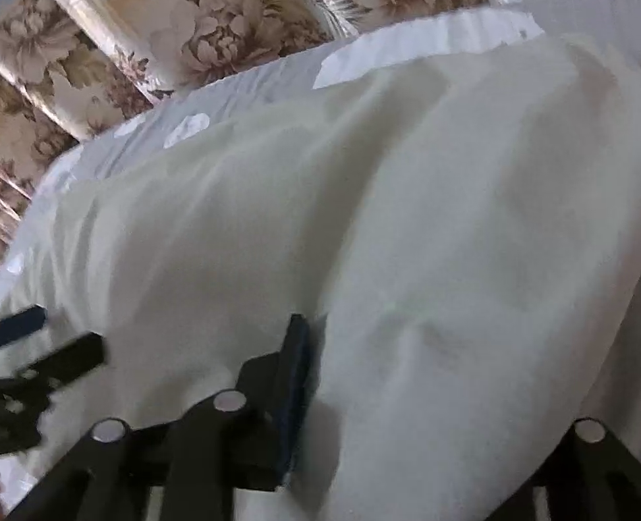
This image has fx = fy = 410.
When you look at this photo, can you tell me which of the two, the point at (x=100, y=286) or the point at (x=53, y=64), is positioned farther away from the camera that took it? The point at (x=53, y=64).
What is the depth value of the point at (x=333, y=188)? 15.4 cm.
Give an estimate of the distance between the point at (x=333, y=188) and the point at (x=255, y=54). 37.4 cm.
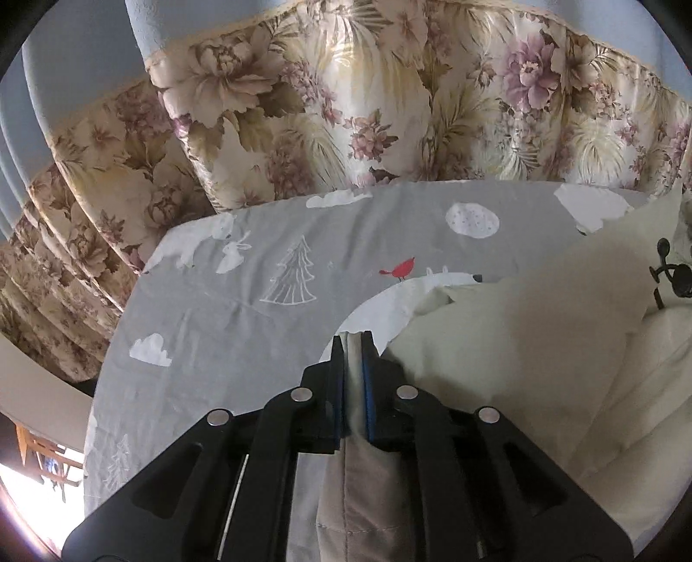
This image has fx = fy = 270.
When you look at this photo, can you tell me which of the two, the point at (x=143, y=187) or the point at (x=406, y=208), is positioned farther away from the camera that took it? The point at (x=143, y=187).
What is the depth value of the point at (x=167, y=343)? 22.0 cm.
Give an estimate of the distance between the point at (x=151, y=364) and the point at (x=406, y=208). 31.3 cm.
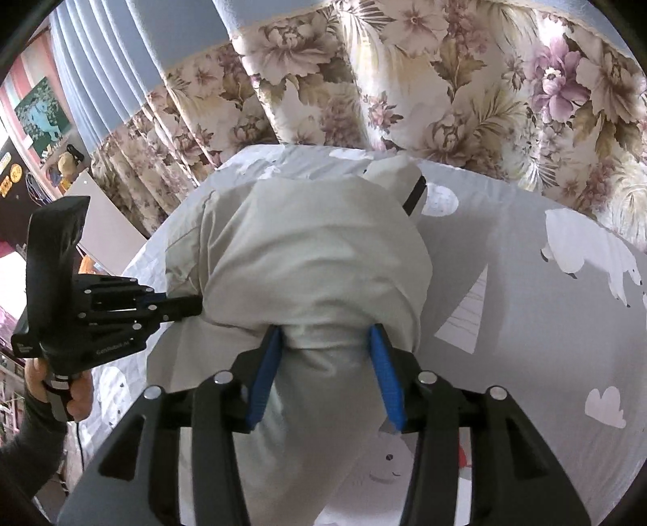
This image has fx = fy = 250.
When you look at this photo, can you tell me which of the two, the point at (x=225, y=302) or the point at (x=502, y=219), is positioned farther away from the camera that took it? The point at (x=502, y=219).
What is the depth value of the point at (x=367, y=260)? 12.9 cm.
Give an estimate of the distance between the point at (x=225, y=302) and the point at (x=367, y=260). 9.0 cm.
